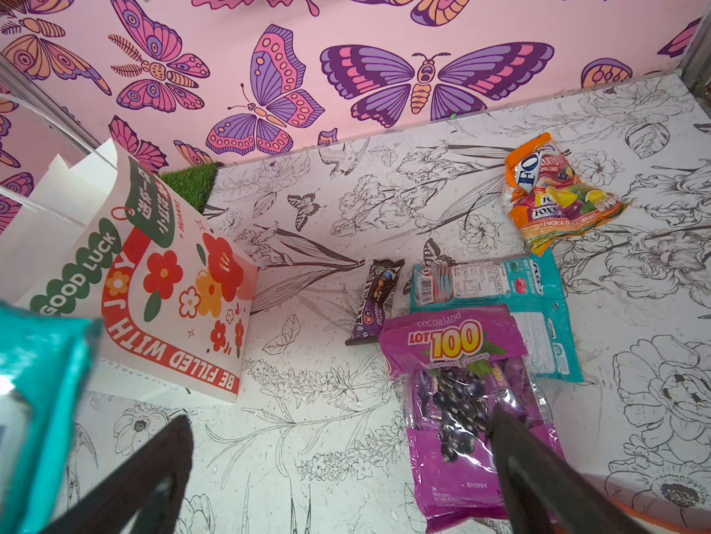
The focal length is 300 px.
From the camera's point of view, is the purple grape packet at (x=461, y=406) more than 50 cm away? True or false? False.
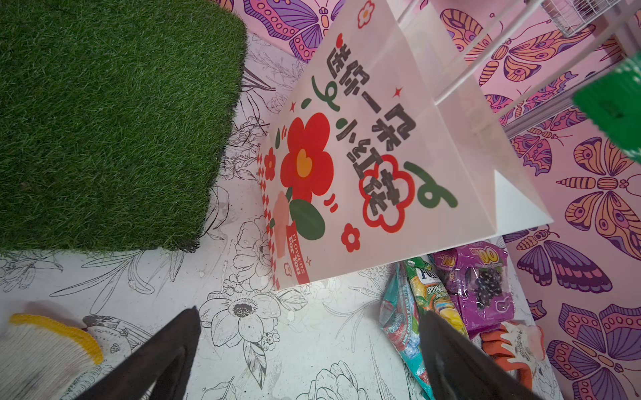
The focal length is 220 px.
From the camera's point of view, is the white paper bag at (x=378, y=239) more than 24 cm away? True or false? False.
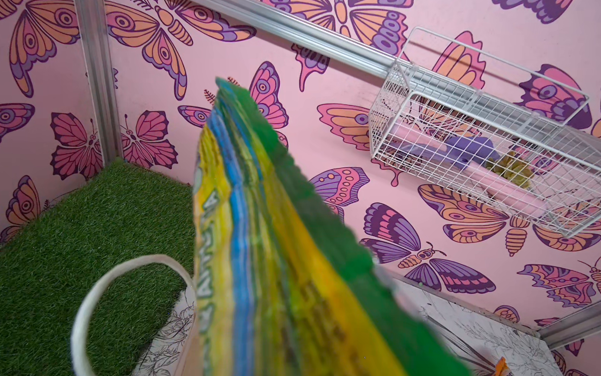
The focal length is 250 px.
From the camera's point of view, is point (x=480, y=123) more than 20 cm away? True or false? True.
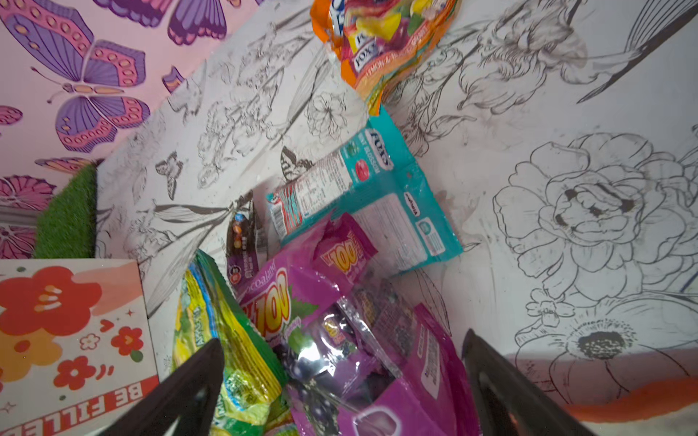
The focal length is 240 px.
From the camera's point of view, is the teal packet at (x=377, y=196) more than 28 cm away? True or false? False.
